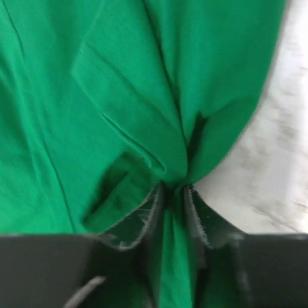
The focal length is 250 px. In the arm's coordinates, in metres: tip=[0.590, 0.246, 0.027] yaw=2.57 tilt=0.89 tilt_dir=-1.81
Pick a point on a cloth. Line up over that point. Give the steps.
Cloth: pixel (134, 109)
Going straight down, the gripper lands at: (174, 189)
Gap right in the image: about -0.016 m
Gap up in the image: about 0.045 m
Image right, in the arm's axes = (cos(yaw), sin(yaw)) = (cos(2.57), sin(2.57)) = (-0.841, 0.541)
Image up, in the arm's axes = (-sin(yaw), cos(yaw)) = (-0.541, -0.841)
Move = gap right * image right + gap up * image up = -0.016 * (-0.841, 0.541) + 0.045 * (-0.541, -0.841) = (-0.011, -0.047) m
New position = tip + move = (0.590, 0.246) + (-0.011, -0.047) = (0.579, 0.199) m
Length of the move = sqrt((-0.011)^2 + (-0.047)^2) = 0.048 m
Lined up before moving (within 0.02 m)? 0.048 >= 0.02, so no
